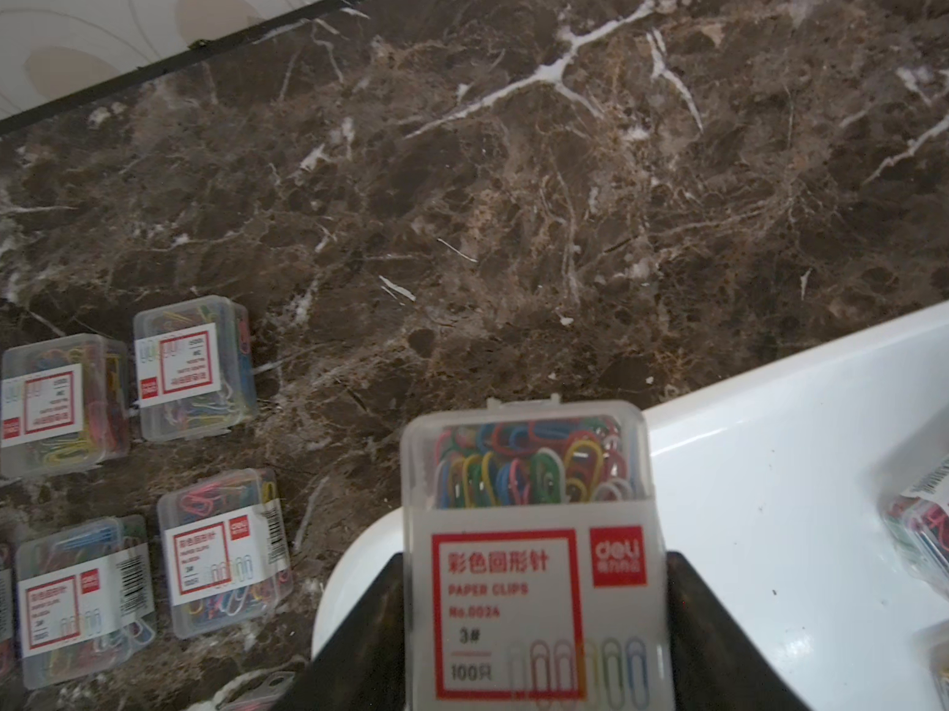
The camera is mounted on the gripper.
Q1. Can you estimate how wide the label at [178, 370] actually is? Use centimeters.
A1. 4.6 centimeters

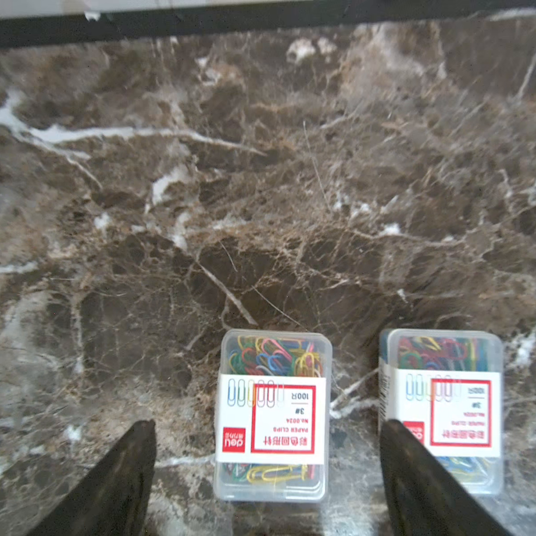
Q2. Can you estimate how wide the box at [277, 365] actually is? Use centimeters.
A2. 5.0 centimeters

